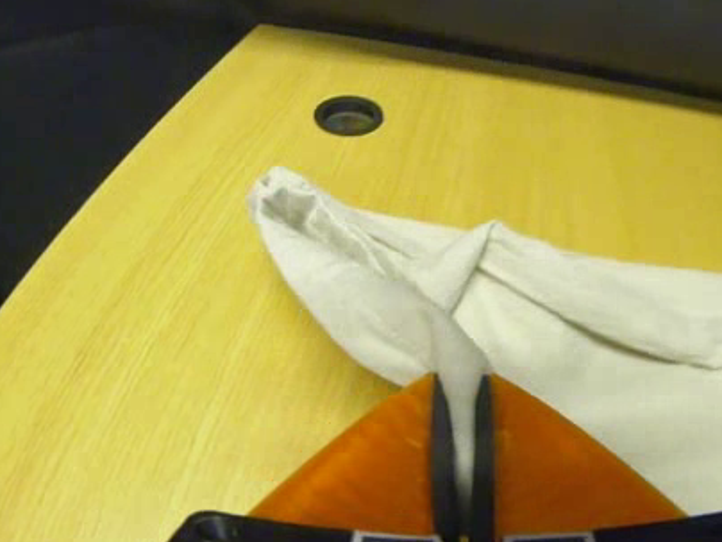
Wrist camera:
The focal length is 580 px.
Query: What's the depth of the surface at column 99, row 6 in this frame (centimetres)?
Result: 42.8 cm
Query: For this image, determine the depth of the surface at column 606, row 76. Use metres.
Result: 0.429 m
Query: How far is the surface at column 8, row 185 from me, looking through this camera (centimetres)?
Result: 55.2 cm
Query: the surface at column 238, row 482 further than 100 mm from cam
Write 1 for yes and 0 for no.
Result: 1
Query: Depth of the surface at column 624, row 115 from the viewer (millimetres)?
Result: 409 mm
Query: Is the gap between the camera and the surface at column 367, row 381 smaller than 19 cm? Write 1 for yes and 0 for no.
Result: 0
